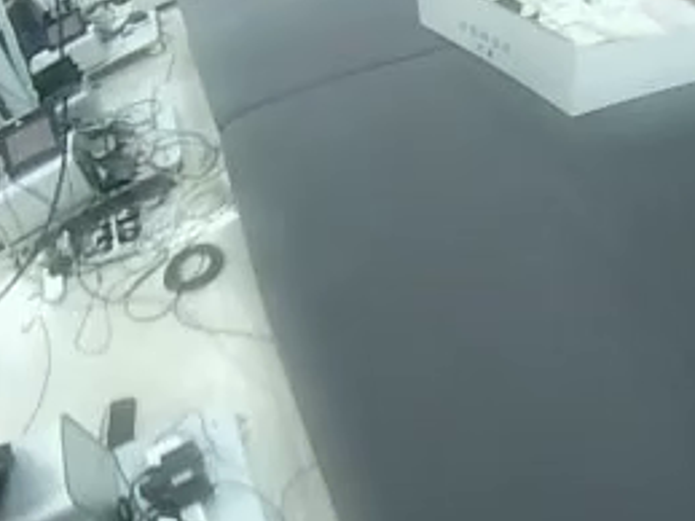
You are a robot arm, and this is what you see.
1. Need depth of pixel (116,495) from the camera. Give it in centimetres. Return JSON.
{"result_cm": 109.1}
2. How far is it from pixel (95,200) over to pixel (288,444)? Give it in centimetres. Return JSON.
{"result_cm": 131.2}
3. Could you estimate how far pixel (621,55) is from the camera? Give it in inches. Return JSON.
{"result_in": 24.0}
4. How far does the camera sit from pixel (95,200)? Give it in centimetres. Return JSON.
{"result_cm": 200.4}
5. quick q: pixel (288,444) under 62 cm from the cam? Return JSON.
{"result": false}
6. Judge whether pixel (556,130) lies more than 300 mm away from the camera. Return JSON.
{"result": true}
